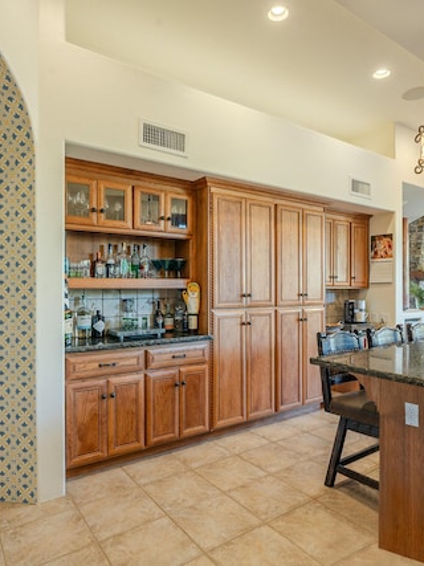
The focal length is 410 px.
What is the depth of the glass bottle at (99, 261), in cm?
339.8
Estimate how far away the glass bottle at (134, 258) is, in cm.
360.9
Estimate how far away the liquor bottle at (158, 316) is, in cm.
374.6
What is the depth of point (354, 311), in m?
5.297
